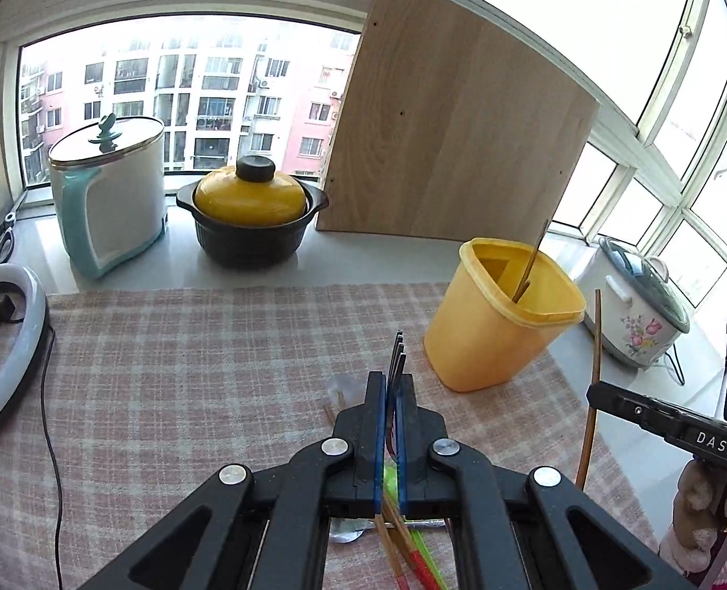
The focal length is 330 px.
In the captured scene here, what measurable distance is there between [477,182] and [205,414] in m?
0.550

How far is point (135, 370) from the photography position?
252 mm

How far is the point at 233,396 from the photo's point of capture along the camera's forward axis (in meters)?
0.272

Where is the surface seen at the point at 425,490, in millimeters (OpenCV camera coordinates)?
(14, 45, 64)

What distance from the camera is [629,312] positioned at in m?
0.423

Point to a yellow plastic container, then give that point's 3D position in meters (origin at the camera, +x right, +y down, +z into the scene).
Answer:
[502, 314], at (0.114, 0.016, 0.251)

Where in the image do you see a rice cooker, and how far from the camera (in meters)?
(636, 310), 0.412 meters

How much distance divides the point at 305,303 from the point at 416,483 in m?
0.327

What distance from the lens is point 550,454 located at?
303 mm

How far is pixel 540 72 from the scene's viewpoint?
1.390 ft

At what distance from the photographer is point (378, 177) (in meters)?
0.480

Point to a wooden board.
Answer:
(455,124)

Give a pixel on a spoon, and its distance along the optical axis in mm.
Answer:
[349,535], 205 mm

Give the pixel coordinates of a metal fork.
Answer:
[397, 354]

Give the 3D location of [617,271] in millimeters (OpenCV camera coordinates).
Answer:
(437, -44, 439)

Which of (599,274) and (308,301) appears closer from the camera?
(308,301)

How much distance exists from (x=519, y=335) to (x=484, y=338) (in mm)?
33

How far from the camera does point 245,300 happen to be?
35.8 centimetres

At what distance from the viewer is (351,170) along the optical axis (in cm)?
45.9

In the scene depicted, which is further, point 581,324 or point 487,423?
point 581,324

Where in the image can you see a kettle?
[105, 198]

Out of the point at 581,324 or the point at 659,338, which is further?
the point at 581,324

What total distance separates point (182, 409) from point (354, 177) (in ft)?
1.261
